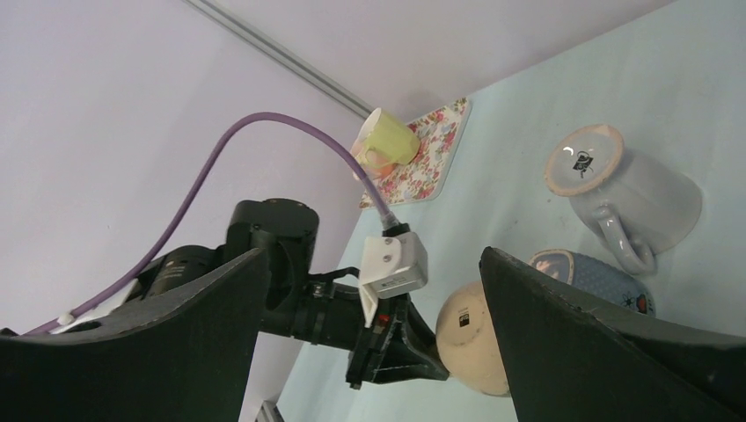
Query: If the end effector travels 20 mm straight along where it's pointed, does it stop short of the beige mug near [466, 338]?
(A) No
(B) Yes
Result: (B) Yes
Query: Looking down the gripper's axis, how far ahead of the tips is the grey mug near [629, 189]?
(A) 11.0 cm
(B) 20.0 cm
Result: (A) 11.0 cm
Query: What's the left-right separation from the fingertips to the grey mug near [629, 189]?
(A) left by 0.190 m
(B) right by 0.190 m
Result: (B) right by 0.190 m
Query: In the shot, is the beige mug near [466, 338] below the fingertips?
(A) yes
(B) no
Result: (A) yes
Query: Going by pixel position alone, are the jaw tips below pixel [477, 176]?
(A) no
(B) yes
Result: (B) yes
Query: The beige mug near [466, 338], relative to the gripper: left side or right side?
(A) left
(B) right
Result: (B) right
